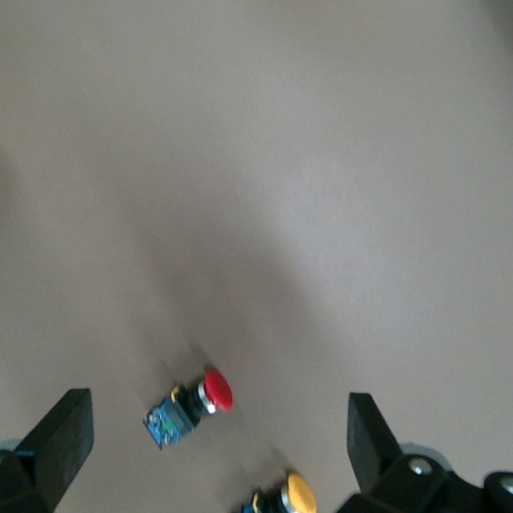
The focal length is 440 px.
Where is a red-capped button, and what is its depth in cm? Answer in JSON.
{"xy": [219, 394], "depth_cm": 39.4}
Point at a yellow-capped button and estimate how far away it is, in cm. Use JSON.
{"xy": [301, 496], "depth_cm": 39.0}
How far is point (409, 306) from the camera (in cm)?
40.2
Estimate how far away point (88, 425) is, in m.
0.146
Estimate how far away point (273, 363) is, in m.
0.413
